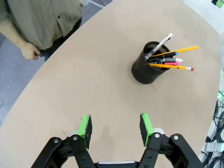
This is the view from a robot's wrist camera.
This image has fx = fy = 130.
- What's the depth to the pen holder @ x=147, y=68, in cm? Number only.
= 28.2
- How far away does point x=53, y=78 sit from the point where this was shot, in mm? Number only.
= 325
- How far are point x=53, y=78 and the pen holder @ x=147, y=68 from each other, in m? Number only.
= 0.248
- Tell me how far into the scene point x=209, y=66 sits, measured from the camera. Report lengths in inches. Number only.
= 17.1
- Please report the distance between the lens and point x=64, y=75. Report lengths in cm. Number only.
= 33.2
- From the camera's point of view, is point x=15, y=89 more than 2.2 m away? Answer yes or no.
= No.
